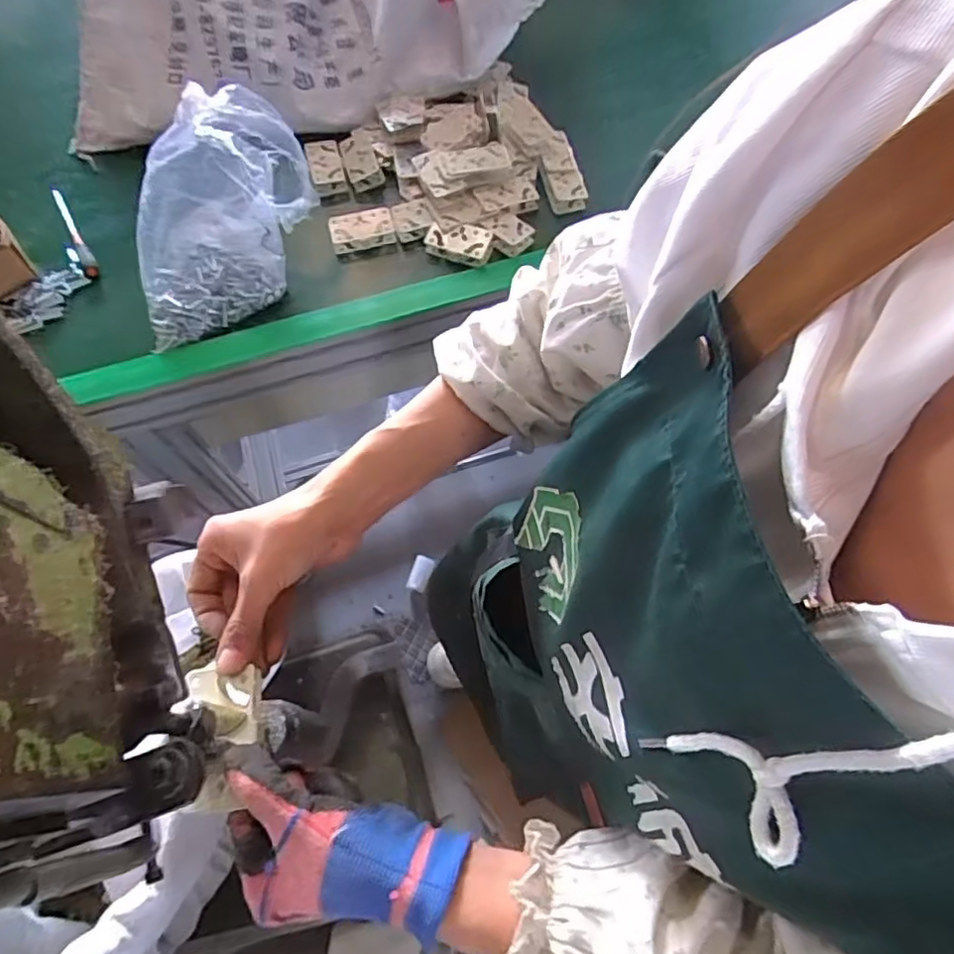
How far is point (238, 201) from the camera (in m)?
0.62
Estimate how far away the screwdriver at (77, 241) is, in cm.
81.2
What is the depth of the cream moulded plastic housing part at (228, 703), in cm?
36.9
